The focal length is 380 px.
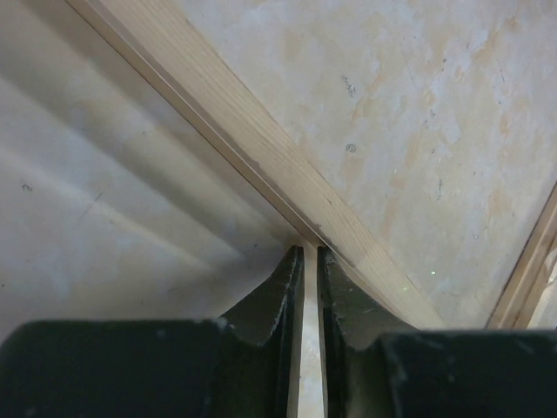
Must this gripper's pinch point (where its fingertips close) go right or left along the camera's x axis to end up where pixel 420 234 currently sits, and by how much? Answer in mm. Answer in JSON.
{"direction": "right", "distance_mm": 63}

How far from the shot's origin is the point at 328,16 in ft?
0.48

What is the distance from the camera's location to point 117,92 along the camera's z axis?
11.3 cm

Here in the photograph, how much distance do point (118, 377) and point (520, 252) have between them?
0.970ft

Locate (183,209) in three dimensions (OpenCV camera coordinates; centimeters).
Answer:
(-3.1, 0.0, 12.8)

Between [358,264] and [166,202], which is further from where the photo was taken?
[358,264]

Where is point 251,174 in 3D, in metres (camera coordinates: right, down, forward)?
(-0.009, -0.012, 0.134)

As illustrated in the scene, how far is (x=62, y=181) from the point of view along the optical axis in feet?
0.36

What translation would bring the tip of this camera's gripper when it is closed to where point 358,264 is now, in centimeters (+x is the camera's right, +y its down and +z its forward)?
(2.3, 0.6, 1.9)

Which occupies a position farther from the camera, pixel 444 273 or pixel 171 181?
pixel 444 273

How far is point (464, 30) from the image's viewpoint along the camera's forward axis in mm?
193

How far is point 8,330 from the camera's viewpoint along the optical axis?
0.11 metres

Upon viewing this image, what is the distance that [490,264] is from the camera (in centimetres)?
23.8

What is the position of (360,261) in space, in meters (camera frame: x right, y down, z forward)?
(0.038, 0.024, 0.168)

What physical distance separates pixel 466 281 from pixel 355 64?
15.3cm

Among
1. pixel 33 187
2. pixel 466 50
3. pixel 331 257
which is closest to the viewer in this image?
pixel 33 187

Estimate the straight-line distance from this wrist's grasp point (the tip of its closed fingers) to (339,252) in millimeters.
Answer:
16

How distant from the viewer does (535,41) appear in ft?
0.76

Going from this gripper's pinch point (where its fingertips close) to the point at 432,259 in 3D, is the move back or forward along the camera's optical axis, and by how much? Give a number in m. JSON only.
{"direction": "forward", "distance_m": 0.055}

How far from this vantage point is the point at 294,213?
0.469ft

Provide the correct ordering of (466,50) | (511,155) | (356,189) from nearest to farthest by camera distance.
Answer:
1. (356,189)
2. (466,50)
3. (511,155)

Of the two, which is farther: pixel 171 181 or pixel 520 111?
pixel 520 111

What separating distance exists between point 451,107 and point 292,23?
10.4cm

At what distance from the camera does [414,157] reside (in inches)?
7.27

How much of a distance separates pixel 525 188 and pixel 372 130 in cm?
15.7

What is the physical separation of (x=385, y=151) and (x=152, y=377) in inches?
6.26

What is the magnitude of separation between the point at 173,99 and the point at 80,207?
4.2 centimetres
